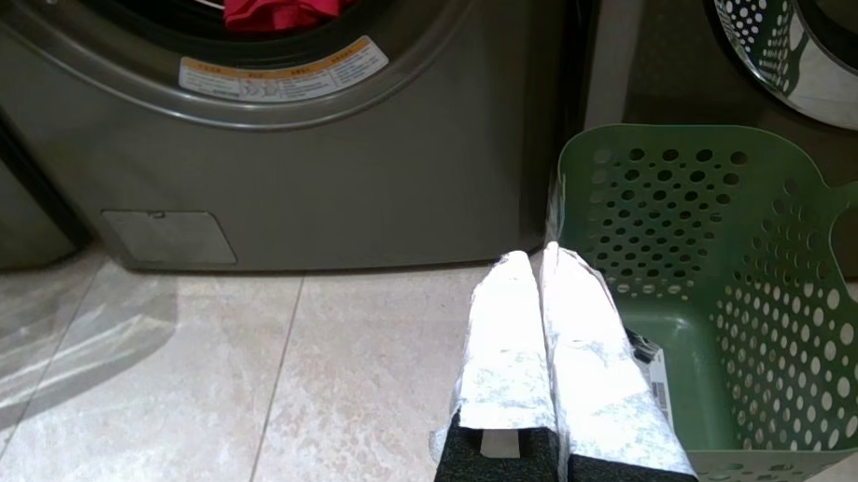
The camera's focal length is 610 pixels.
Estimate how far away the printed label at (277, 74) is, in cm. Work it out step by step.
Physical span ≈ 24.7 cm
Endpoints: (180, 86), (387, 62)
Apparent span = √((387 - 180)² + (86 - 62)²) = 208 px
Depth = focal length · physical span / apparent span = 610 · 24.7 / 208 = 72.4 cm
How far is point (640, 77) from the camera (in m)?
0.670
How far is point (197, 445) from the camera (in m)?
0.784
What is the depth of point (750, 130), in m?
0.660
